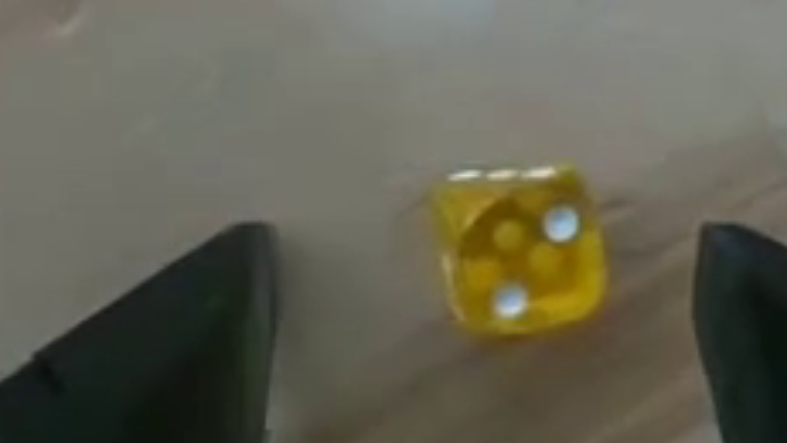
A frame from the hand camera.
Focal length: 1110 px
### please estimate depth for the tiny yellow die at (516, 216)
106 millimetres

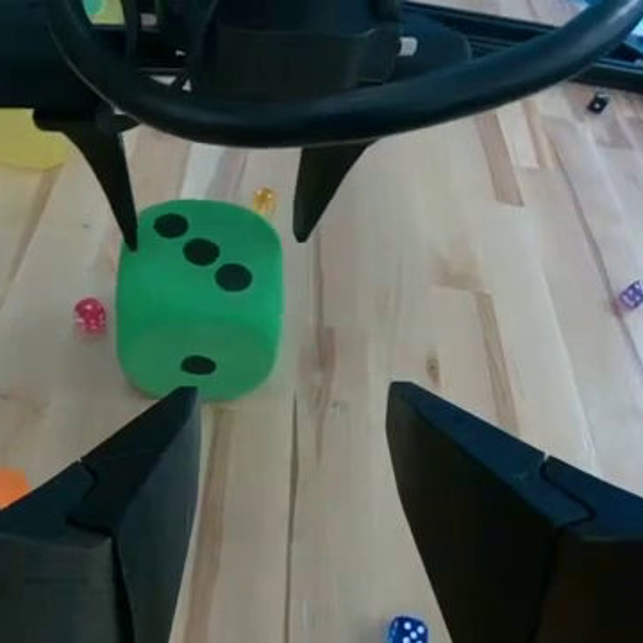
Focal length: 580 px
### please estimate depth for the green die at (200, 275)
268 millimetres

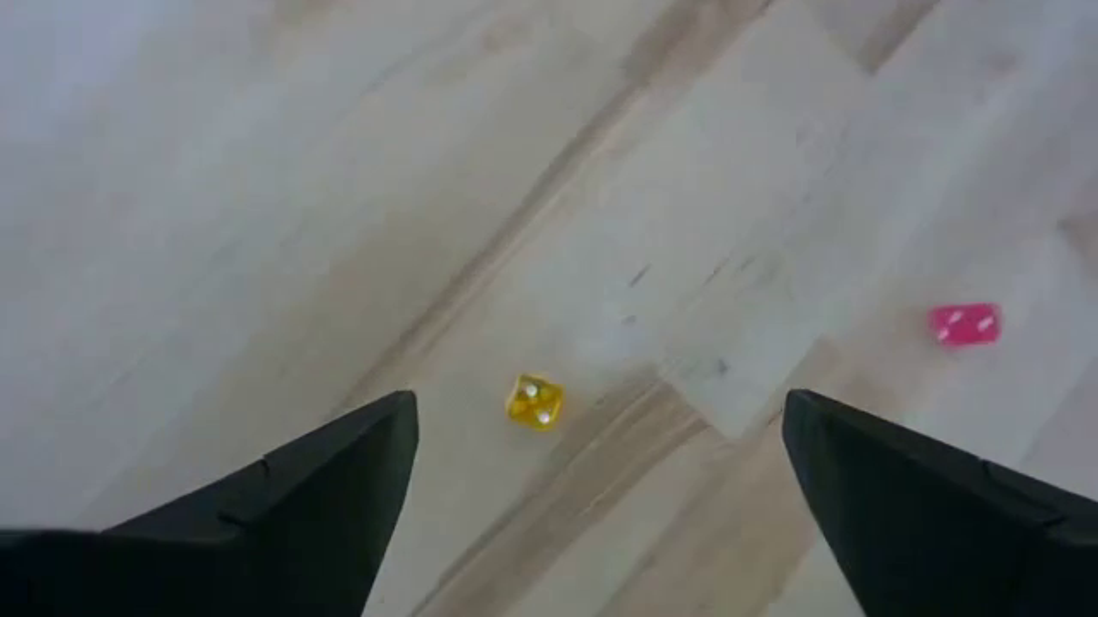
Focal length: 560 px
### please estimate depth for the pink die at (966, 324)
181 millimetres

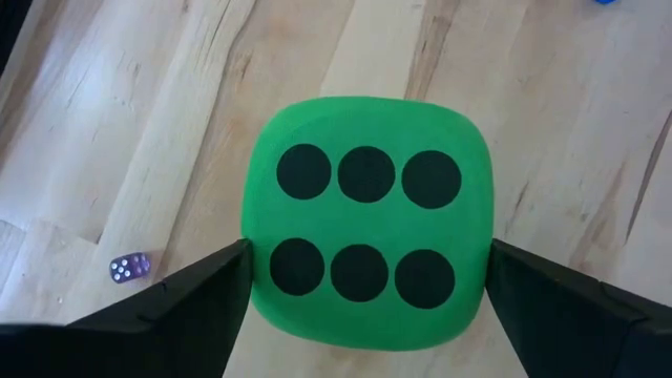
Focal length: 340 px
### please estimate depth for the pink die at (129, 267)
178 millimetres

